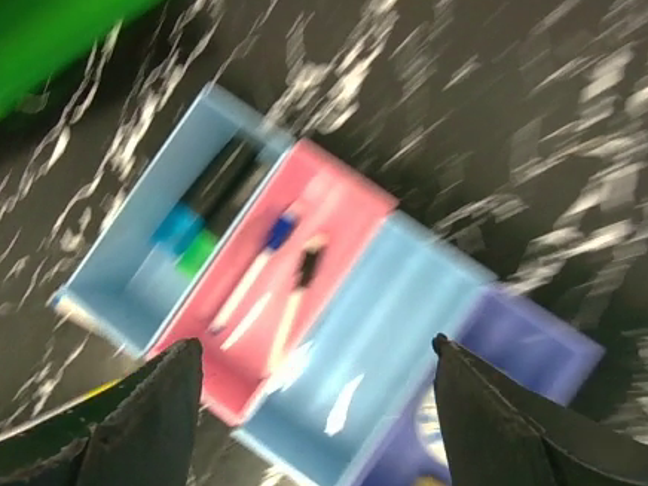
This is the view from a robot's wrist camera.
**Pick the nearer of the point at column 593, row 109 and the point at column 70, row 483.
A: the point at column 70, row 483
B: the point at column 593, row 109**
A

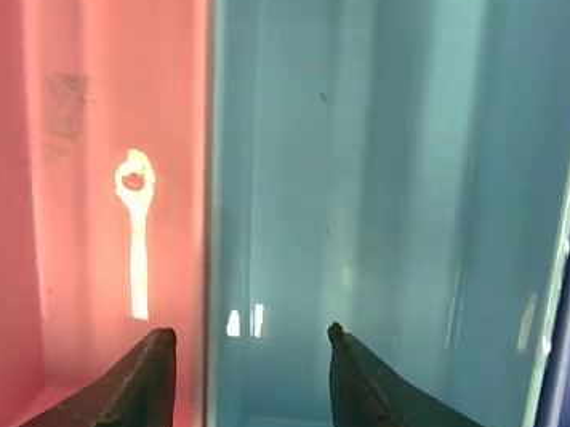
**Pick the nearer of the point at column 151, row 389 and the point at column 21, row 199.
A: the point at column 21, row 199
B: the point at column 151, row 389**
B

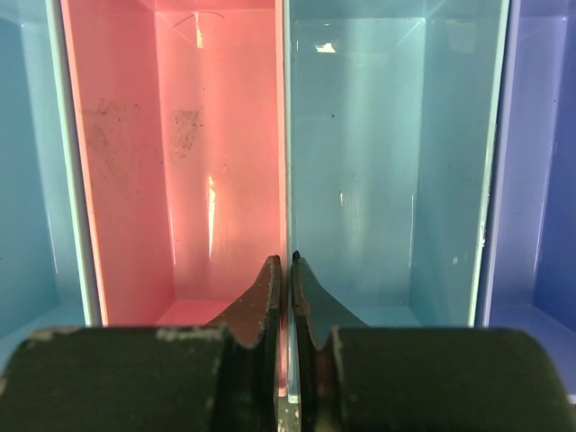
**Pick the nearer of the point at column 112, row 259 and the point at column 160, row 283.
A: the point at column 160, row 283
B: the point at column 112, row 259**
B

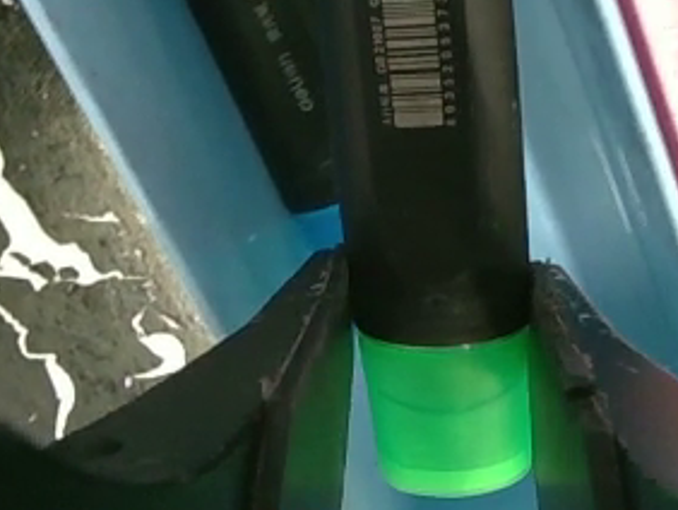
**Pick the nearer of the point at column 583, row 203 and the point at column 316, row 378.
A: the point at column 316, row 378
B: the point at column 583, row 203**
A

